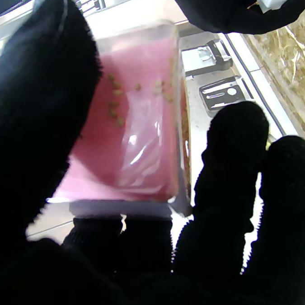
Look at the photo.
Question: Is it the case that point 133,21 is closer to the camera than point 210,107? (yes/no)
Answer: no

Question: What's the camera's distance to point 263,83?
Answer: In camera coordinates, point 263,83 has a depth of 22.8 inches.

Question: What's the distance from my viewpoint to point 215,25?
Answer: In camera coordinates, point 215,25 has a depth of 10.4 inches.

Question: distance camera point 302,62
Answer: Relative to the camera, point 302,62 sits at a depth of 14.9 inches.

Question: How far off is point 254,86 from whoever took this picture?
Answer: Seen from the camera, point 254,86 lies at a depth of 23.6 inches.

